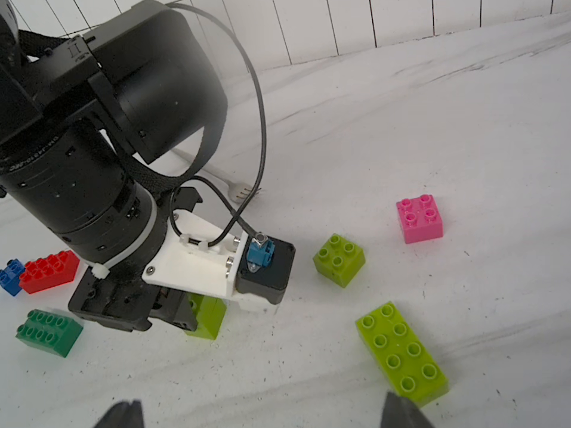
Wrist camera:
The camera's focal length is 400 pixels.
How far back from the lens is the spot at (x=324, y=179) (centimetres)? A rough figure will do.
About 45 centimetres
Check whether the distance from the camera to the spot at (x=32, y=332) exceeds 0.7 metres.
No
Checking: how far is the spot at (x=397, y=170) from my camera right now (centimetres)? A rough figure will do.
About 43 centimetres
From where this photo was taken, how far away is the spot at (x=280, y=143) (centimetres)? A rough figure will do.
About 52 centimetres
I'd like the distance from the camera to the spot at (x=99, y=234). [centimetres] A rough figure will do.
About 24 centimetres
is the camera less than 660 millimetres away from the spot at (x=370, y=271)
Yes
